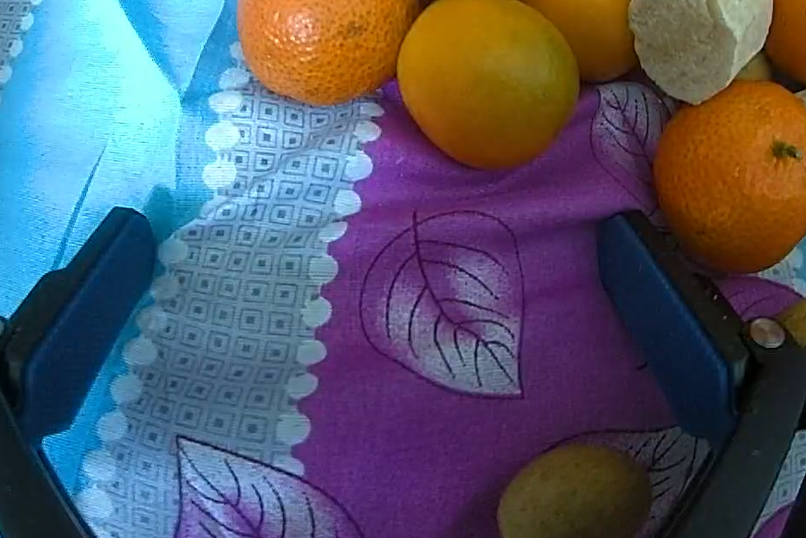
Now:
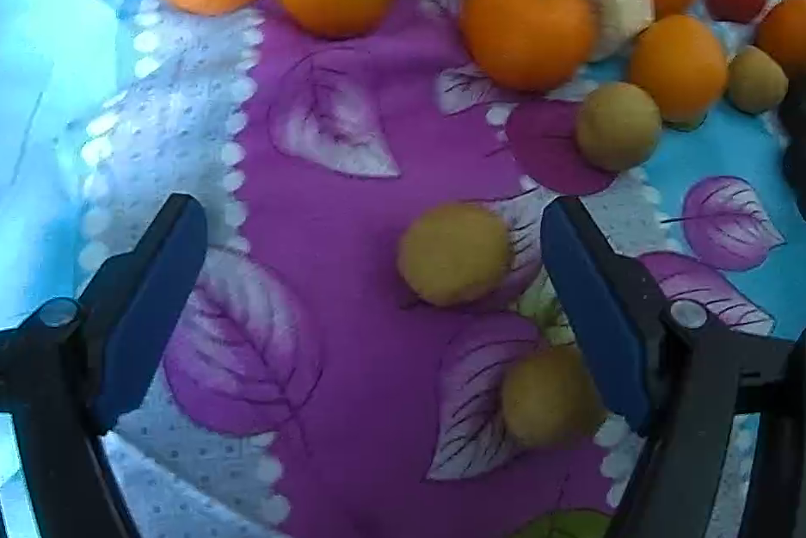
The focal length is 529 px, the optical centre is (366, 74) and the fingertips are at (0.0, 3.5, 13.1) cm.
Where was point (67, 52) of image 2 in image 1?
[121, 137]
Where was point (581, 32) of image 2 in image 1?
out of view
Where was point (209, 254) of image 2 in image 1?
[252, 468]
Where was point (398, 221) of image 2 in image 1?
[510, 461]
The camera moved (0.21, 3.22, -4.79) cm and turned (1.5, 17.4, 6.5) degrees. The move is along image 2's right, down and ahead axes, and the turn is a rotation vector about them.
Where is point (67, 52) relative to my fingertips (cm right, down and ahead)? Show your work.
Same point in image 1: (121, 137)
Lens distortion: too large to triangulate
Depth ~ 13.8 cm
Right of the camera ~ -8.8 cm
Down from the camera ~ -0.6 cm
From the fingertips = (right, down, depth) - fingertips = (-8.8, -0.6, 13.8) - (0.0, 3.5, 13.1) = (-8.8, -4.1, 0.7) cm
Between the fingers? no
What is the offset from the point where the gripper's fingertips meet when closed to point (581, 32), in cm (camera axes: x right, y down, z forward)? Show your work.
Same point in image 1: out of view, so can't triangulate
Depth ~ 14.5 cm
Right of the camera ~ 6.3 cm
Down from the camera ~ -1.2 cm
From the fingertips = (right, down, depth) - fingertips = (6.3, -1.2, 14.5) - (0.0, 3.5, 13.1) = (6.3, -4.7, 1.4) cm
Between the fingers? no
